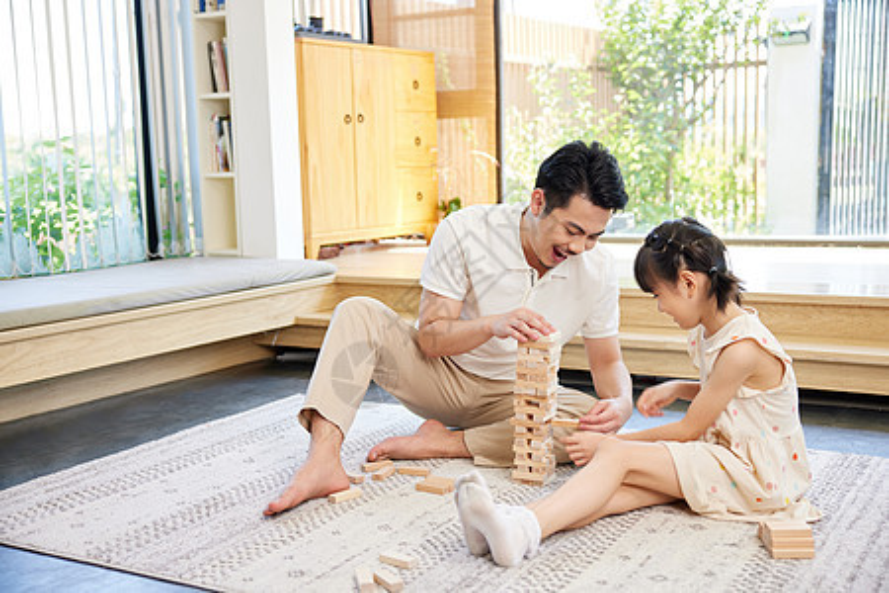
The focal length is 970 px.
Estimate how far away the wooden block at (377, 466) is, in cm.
249.2
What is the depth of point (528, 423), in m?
2.312
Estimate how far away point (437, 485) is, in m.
2.336
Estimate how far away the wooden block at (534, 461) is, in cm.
234.4
